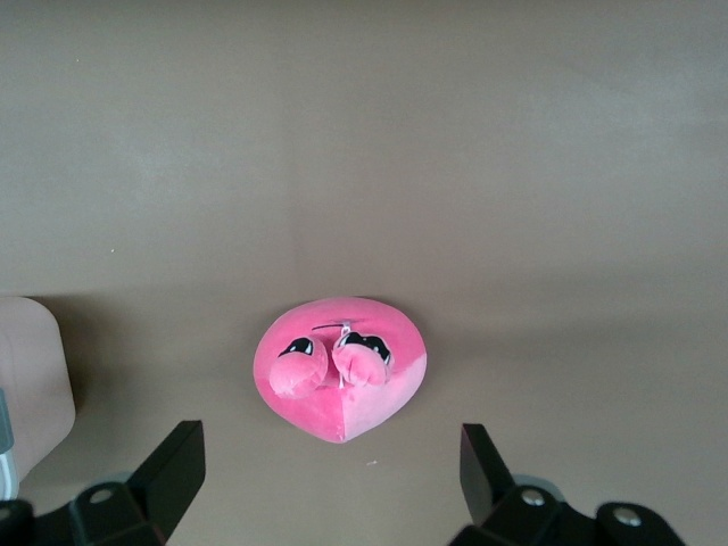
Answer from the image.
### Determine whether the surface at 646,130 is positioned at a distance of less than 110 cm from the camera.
yes

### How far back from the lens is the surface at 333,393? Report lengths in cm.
41.0 cm

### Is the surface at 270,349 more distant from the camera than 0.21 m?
yes

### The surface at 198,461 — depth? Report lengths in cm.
14.8 cm

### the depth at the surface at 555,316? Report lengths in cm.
54.6 cm

